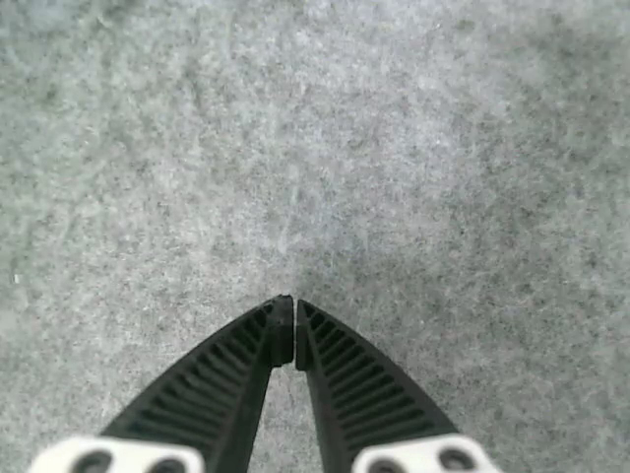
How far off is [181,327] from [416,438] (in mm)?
86

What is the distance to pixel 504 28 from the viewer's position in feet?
0.46

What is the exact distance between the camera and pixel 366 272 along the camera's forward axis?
0.14m

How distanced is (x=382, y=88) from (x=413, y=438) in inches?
4.09

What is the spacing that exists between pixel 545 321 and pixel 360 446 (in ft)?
0.26

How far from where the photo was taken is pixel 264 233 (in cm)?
14.1

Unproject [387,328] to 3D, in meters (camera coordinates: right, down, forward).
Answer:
(0.019, 0.028, 0.135)

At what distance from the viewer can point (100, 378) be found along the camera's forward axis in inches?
5.54

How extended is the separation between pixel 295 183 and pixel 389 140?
0.107ft

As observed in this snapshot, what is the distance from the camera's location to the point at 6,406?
0.14m

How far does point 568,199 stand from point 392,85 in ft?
0.21

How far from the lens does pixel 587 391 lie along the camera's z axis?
0.424 feet

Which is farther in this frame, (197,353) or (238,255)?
(238,255)

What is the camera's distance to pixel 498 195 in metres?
0.14

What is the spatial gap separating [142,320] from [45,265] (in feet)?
0.12

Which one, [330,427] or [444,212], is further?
[444,212]

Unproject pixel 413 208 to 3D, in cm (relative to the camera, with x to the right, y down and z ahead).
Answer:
(2.8, -0.9, 13.8)

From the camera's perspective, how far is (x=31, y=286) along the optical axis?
14.5 cm

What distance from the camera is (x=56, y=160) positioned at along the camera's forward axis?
5.84 inches

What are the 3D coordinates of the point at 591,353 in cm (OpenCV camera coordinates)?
(7.8, 3.4, 13.0)

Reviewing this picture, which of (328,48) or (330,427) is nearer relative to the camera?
(330,427)
